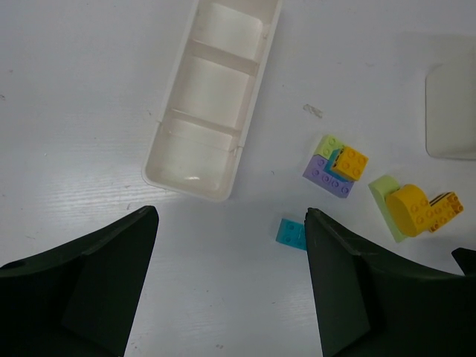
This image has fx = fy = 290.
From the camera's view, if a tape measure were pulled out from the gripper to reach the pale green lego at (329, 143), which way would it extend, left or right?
right

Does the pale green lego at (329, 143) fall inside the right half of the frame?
yes

